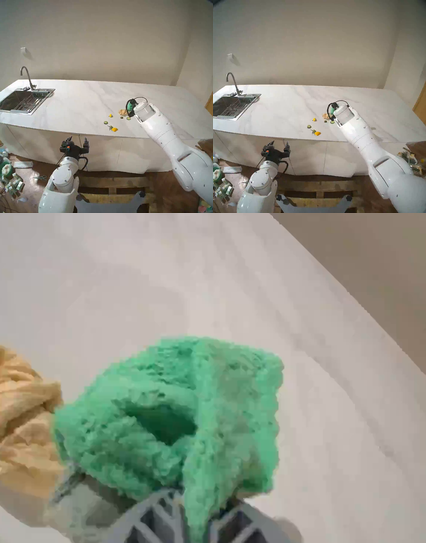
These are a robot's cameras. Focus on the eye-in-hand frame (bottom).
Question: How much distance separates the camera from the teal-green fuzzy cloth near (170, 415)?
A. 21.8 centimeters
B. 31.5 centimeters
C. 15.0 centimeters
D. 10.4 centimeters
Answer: D. 10.4 centimeters

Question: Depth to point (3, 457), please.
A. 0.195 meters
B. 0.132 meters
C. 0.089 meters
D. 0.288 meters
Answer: B. 0.132 meters

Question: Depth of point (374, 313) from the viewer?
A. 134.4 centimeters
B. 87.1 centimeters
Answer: B. 87.1 centimeters

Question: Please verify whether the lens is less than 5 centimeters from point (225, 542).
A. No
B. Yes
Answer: A. No

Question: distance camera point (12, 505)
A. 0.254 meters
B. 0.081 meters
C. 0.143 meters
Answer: C. 0.143 meters

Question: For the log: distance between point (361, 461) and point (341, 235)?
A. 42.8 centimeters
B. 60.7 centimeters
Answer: B. 60.7 centimeters

